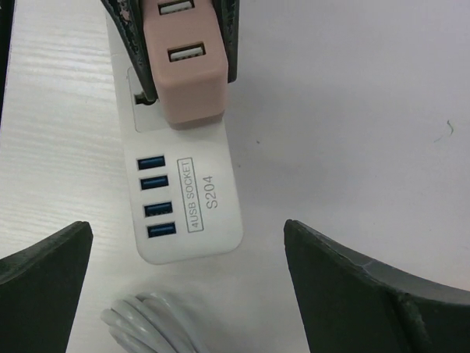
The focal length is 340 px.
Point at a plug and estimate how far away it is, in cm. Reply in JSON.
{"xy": [180, 23], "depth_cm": 11.3}
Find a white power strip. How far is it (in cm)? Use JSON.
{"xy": [182, 189], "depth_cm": 15.4}
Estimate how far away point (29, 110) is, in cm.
22.2
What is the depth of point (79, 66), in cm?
22.3
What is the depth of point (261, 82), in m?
0.23
